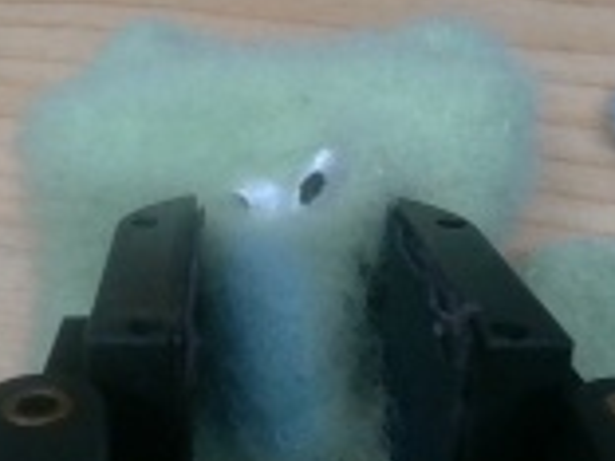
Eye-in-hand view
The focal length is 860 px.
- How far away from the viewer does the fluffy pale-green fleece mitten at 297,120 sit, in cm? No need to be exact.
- 10 cm from the camera.
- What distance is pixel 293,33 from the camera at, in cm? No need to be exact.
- Looks like 15 cm.
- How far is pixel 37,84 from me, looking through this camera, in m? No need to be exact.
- About 0.15 m.
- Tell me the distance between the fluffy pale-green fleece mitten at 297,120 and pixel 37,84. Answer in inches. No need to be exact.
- Best guess: 3 in.
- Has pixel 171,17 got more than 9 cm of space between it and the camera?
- yes
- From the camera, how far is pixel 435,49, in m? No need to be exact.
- Somewhere near 0.10 m.
